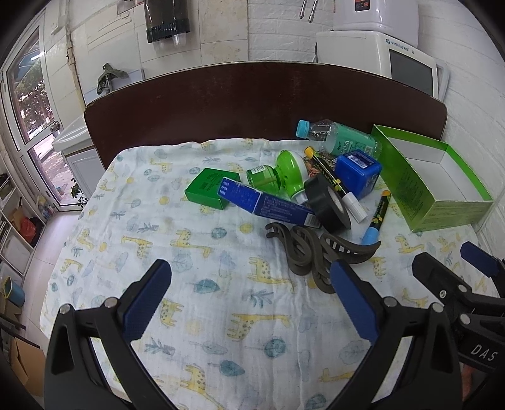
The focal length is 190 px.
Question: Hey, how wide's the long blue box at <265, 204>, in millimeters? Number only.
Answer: 18

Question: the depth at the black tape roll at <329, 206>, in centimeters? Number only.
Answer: 17.4

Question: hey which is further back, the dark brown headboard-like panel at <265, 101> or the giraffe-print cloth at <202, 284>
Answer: dark brown headboard-like panel

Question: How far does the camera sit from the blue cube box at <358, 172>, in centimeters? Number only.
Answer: 22.0

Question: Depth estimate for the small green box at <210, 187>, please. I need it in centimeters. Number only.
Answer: 25.4

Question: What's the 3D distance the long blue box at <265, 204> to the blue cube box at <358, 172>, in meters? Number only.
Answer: 0.156

